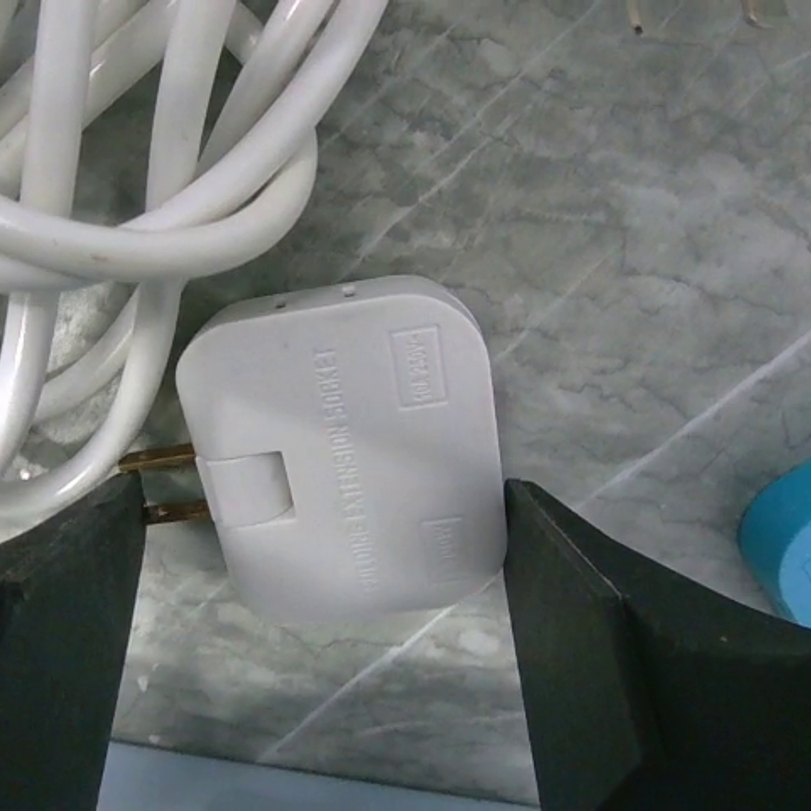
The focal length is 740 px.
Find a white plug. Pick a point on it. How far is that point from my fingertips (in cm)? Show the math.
Where the fingertips would meet: pixel (331, 494), depth ~ 14.9 cm
White plug: pixel (333, 375), depth ~ 12.5 cm
Ahead = object depth - fingertip depth = 12.5 - 14.9 = -2.4 cm
Right of the fingertips ~ 0.1 cm
Down from the fingertips ~ -2.3 cm
Total distance = sqrt(ahead**2 + right**2 + down**2) = sqrt((-2.4)**2 + 0.1**2 + (-2.3)**2) = 3.3 cm
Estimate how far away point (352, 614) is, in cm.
14.6
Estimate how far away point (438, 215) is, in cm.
14.0
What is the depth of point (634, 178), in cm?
13.9
